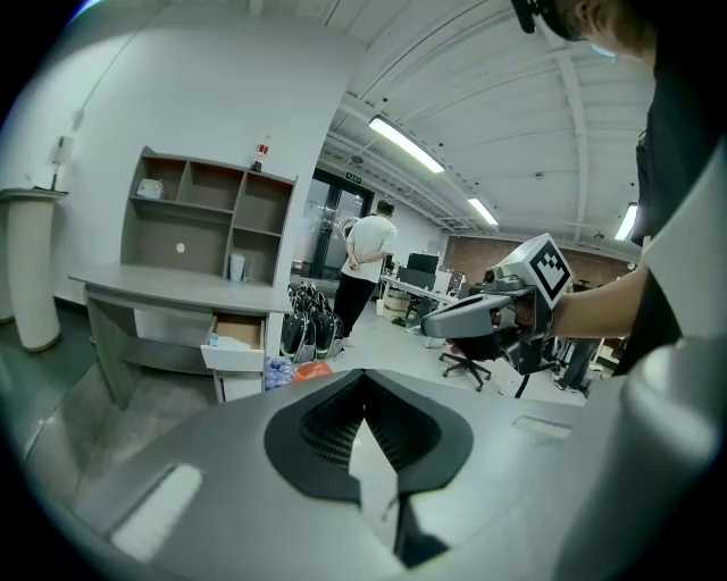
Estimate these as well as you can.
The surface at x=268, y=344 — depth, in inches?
about 40.5 in
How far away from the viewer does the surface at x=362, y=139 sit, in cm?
about 234.2 cm
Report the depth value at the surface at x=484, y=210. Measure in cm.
about 285.4 cm
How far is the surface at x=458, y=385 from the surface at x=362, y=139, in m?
about 3.740 m
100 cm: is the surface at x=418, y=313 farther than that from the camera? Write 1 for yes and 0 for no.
1
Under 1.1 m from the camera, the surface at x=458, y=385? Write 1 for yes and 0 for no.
0
